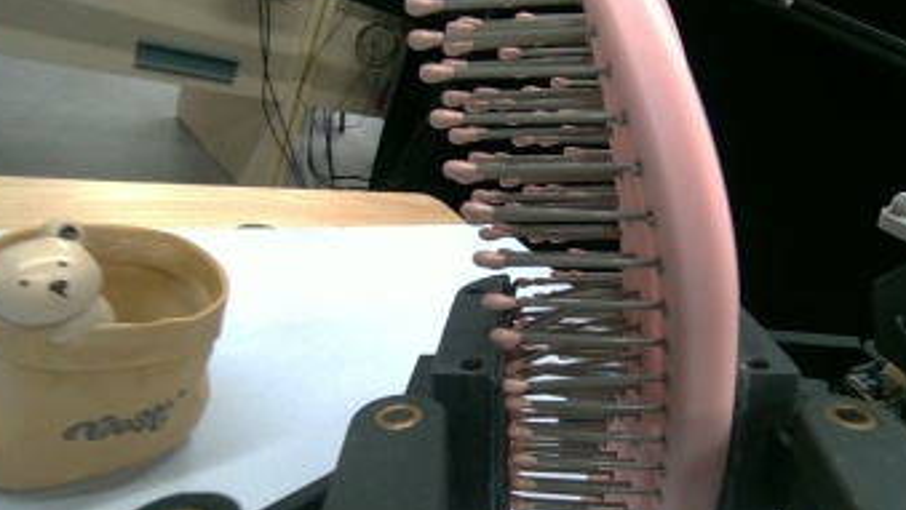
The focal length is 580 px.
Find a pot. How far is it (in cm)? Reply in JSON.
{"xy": [89, 359], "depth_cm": 19.1}
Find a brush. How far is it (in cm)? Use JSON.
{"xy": [656, 238], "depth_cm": 7.4}
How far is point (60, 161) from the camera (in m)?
1.423
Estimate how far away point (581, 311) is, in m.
0.085
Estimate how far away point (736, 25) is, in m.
1.091
